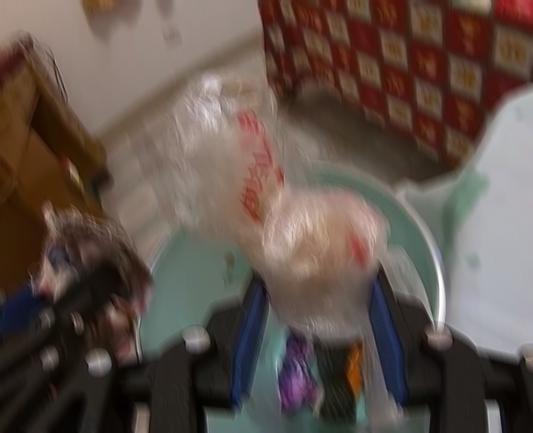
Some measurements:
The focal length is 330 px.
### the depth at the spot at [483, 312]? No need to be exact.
14 cm.

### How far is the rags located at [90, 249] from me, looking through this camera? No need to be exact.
14 cm.

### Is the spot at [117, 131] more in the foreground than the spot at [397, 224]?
Nope.

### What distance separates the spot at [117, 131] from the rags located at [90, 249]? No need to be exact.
184 cm.

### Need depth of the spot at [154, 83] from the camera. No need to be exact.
171 cm.

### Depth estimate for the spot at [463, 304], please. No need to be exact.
15 cm.

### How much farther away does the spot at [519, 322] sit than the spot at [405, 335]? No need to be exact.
5 cm.

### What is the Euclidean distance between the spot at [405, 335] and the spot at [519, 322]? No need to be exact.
11 cm.

